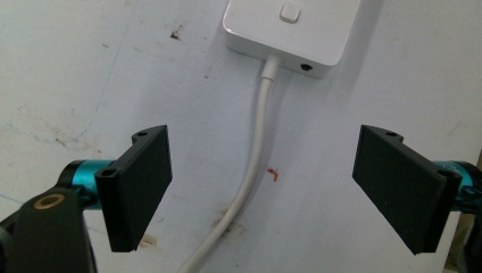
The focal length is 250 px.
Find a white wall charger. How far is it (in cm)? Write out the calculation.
Location: (297, 30)
Opposite edges: (226, 38), (347, 38)
Size in pixels = 347 − 226 = 121 px
Real size ≈ 8.4 cm
Distance = focal length × real size / size in pixels = 250 × 8.4 / 121 = 17.4 cm
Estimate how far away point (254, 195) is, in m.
0.193
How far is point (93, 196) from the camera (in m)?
0.074
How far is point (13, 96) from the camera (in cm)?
20.2
